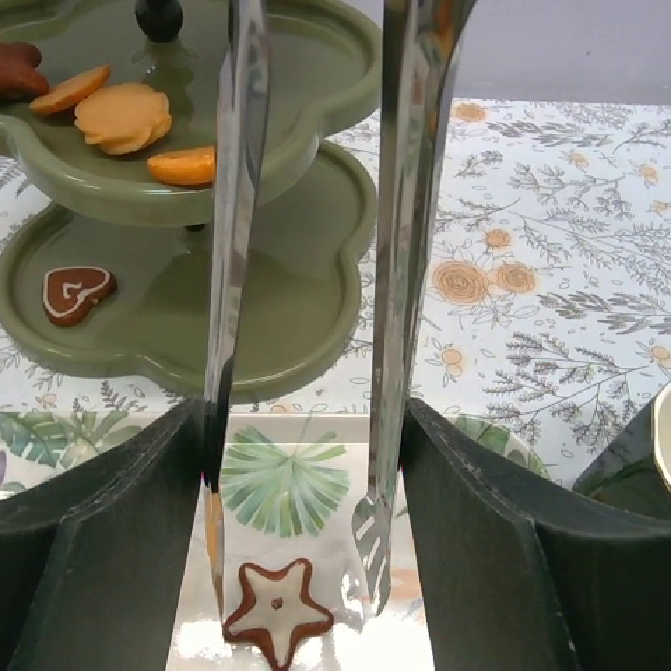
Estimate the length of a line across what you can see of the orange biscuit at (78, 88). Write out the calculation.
Physical span ≈ 3.9 cm
Opposite edges: (33, 111), (110, 73)
Span in the image = √((110 − 33)² + (111 − 73)²) = 86 px
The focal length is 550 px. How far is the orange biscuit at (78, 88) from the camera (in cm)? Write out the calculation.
Depth = focal length × physical span / span in the image = 550 × 3.9 / 86 = 24.9 cm
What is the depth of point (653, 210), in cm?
43.4
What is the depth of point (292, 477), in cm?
30.0
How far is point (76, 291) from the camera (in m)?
0.363
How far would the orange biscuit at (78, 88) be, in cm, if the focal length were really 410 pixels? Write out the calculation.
Depth = focal length × physical span / span in the image = 410 × 3.9 / 86 = 18.6 cm
